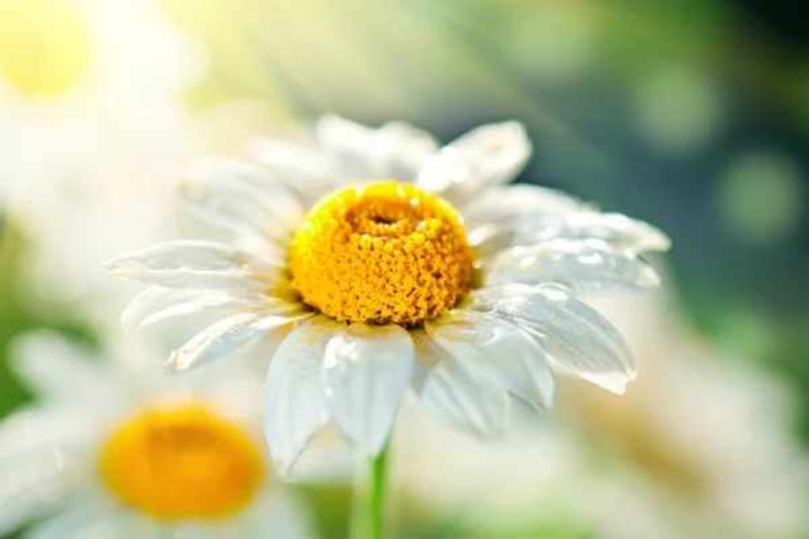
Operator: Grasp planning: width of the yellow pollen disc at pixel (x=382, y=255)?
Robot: 15 millimetres.
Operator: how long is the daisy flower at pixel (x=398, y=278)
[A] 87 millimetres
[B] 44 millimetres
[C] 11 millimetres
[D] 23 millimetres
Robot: [B]
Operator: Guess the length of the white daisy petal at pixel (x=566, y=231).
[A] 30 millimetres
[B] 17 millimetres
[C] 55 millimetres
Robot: [B]
